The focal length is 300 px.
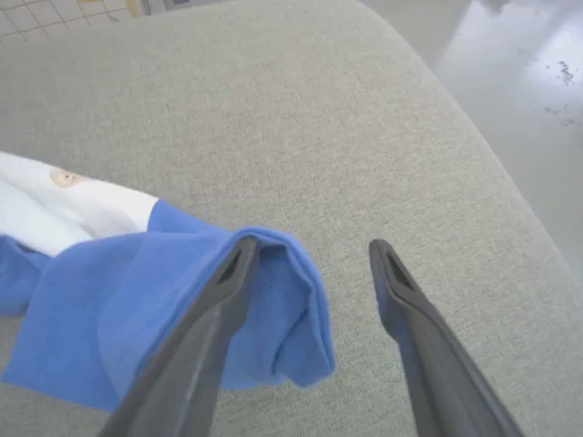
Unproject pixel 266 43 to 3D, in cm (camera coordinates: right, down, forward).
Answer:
(-2.5, -17.3, 29.5)

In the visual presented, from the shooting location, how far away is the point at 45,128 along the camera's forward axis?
23.0 centimetres

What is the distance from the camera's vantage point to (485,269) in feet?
0.664

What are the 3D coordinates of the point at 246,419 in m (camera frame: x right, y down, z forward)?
(-0.024, 0.106, 0.158)

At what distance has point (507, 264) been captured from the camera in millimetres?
205

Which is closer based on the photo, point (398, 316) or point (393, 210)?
point (398, 316)

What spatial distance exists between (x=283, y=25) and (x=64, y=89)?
0.708 ft

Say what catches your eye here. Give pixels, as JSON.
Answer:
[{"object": "blue sleeve", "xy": [156, 284]}]

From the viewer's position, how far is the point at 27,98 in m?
0.247

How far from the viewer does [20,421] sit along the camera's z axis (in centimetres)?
14.8

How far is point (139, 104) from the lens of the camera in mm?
245

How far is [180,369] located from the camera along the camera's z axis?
0.205ft

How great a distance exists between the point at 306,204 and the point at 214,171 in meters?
0.071

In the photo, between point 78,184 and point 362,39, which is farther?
point 362,39

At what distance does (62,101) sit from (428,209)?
0.998ft

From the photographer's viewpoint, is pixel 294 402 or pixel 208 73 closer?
pixel 294 402

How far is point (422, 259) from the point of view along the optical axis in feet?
0.665

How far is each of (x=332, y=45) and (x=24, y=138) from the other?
27.9 centimetres
